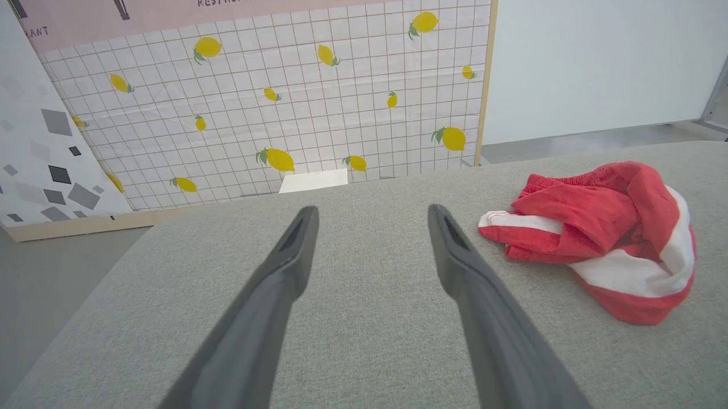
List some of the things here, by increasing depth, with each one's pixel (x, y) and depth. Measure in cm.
1. red and white garment: [626, 235]; 22.2 cm
2. lemon print partition board: [186, 106]; 81.3 cm

